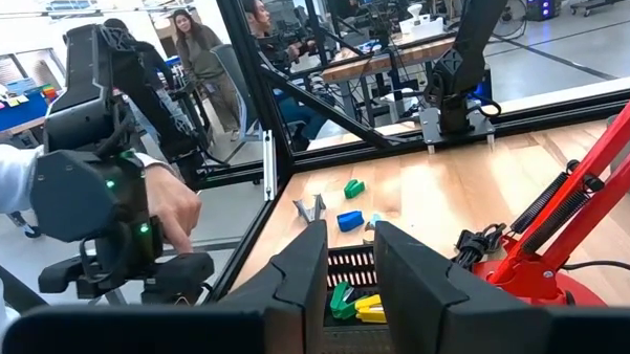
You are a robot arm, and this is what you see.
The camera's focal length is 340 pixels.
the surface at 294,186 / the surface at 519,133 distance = 439 millimetres
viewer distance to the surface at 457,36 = 556 millimetres
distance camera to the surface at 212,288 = 472 millimetres
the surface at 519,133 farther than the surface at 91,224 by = 376 millimetres
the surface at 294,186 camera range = 696 millimetres
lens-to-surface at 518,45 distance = 4110 millimetres
